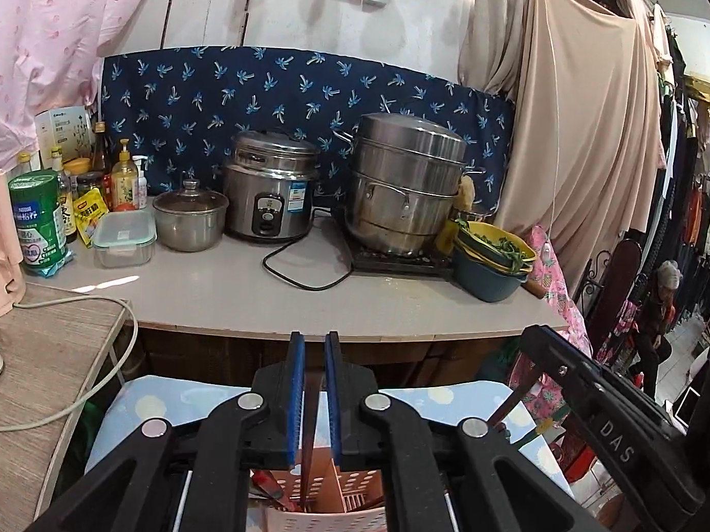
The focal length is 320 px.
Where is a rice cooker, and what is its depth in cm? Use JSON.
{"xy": [269, 179], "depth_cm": 70.9}
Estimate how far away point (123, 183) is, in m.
0.741
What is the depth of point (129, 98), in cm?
80.7
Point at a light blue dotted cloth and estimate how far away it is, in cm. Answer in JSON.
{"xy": [135, 400], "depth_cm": 37.0}
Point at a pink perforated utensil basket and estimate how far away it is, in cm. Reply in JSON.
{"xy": [337, 493], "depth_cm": 22.8}
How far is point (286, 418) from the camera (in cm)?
7.4
